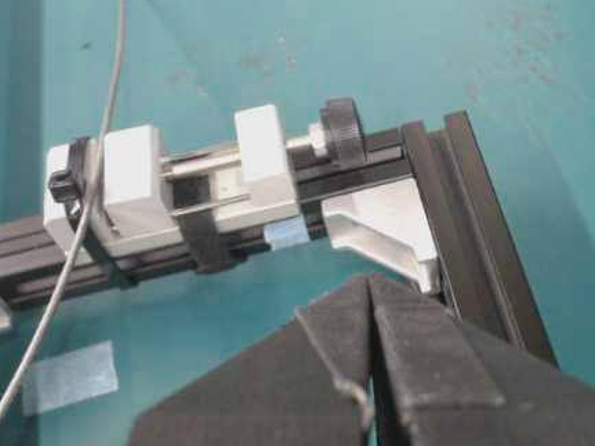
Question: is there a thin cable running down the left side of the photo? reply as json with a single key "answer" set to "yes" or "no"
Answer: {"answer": "yes"}

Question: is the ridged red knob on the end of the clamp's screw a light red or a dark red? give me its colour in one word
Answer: black

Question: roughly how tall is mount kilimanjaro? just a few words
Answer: about 5,895 metres

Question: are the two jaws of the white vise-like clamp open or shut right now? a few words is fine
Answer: open, with a gap between

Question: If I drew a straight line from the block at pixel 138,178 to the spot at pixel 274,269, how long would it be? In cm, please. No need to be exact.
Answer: 6

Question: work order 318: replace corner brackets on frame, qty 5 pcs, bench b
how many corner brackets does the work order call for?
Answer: 5 pcs

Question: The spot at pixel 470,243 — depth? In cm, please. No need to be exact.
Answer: 24

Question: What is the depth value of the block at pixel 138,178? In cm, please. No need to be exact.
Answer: 24

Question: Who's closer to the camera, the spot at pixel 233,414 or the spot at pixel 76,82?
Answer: spot at pixel 233,414

